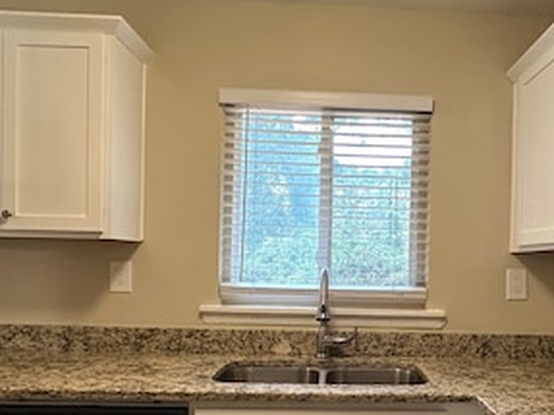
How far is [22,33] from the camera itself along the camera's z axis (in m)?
2.25

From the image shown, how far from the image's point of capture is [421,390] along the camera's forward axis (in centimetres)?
174

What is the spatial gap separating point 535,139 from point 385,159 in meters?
0.62

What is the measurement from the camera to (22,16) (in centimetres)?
223

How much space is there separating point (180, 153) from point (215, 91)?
29 centimetres

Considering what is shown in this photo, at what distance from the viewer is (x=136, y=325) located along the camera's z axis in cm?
247

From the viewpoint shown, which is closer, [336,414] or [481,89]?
[336,414]

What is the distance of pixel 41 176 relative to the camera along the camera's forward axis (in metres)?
2.23

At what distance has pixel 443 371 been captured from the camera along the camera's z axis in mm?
2071

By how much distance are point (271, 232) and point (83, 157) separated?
2.46ft

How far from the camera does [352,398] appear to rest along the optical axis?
1727 millimetres

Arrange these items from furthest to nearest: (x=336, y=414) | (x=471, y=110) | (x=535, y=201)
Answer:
1. (x=471, y=110)
2. (x=535, y=201)
3. (x=336, y=414)

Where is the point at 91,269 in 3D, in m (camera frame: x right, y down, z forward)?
(-0.73, 0.26, 2.51)

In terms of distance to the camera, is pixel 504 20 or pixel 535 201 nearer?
pixel 535 201

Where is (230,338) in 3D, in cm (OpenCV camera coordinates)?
(-18, 54, 242)

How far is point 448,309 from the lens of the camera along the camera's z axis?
237cm

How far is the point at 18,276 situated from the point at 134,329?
501 millimetres

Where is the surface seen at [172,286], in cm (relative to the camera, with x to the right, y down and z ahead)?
(-41, 33, 248)

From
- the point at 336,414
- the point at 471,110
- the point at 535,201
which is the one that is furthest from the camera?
the point at 471,110

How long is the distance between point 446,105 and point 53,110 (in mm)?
1483

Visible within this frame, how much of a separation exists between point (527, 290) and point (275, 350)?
3.53 feet

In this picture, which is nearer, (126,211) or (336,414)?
(336,414)

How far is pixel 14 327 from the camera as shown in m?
2.50
